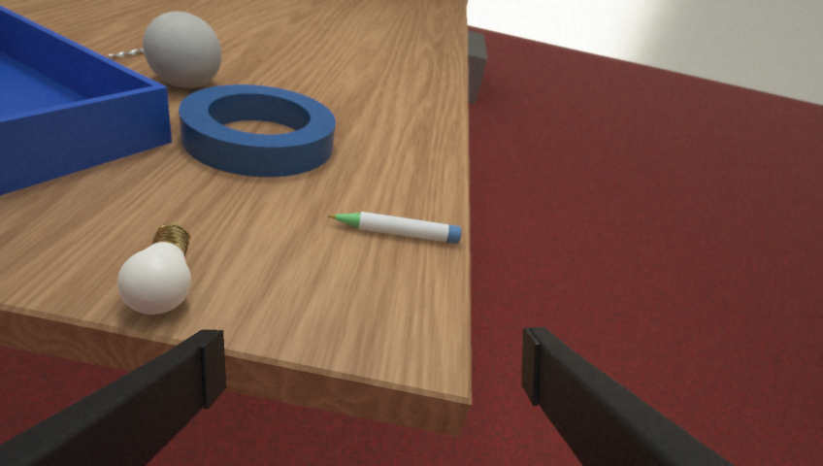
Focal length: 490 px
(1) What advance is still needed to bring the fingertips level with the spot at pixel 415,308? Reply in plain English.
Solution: Something like 11.3 cm.
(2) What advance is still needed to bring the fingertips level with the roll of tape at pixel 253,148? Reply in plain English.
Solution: Something like 19.1 cm.
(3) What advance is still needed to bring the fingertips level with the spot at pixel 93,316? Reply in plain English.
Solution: Something like 7.0 cm.
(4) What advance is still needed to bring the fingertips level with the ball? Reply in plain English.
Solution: Something like 27.5 cm.
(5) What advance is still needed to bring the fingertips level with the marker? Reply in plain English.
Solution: Something like 16.4 cm.
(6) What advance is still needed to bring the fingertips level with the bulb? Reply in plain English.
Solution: Something like 6.4 cm.
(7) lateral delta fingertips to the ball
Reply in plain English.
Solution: 17.5 cm to the left.
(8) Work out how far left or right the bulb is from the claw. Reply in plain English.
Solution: Estimate: 10.0 cm to the left.
